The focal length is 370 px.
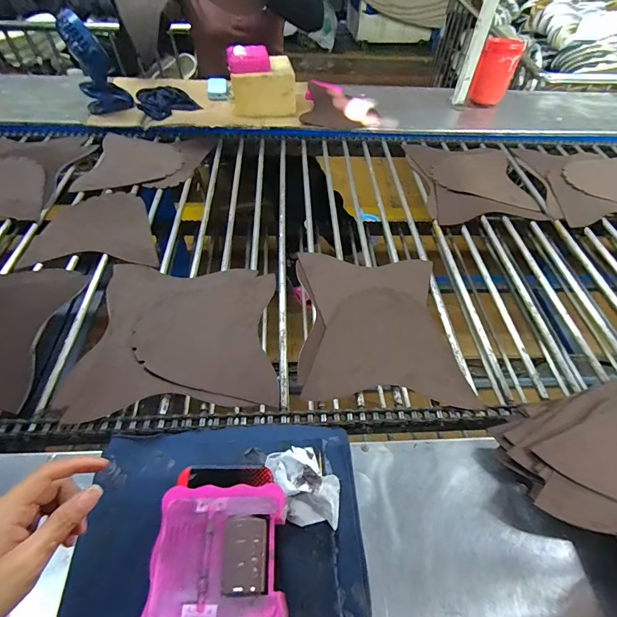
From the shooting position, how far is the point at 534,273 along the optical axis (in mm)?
757

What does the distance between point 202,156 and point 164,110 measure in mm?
213

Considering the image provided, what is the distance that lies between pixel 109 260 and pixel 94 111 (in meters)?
0.612

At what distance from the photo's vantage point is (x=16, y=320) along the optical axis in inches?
28.09

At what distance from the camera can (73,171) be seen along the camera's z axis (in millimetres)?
890

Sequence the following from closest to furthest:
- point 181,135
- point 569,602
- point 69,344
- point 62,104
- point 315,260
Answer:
point 569,602 → point 69,344 → point 315,260 → point 181,135 → point 62,104

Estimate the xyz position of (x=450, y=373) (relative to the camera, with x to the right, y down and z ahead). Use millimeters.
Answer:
(225, 103, 592)

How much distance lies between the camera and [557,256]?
0.798 meters

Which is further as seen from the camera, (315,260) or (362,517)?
(315,260)

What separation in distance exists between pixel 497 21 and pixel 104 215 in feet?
6.131

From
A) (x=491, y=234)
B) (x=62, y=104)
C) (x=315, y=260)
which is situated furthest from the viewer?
(x=62, y=104)

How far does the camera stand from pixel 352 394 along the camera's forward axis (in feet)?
1.862

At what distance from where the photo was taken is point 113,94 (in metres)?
1.042

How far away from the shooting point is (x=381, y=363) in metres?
0.607

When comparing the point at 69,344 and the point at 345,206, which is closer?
the point at 69,344

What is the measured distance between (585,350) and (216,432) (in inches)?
24.05

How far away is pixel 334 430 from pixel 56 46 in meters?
1.784

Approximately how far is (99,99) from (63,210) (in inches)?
17.19

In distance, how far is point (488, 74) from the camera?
1.135 m

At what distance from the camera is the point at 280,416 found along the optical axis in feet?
1.770

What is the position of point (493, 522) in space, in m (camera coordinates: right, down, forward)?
(0.219, 0.254, 0.444)

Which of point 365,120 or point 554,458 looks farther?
point 365,120

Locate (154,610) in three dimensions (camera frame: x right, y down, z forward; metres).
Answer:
(-0.116, 0.226, 0.280)
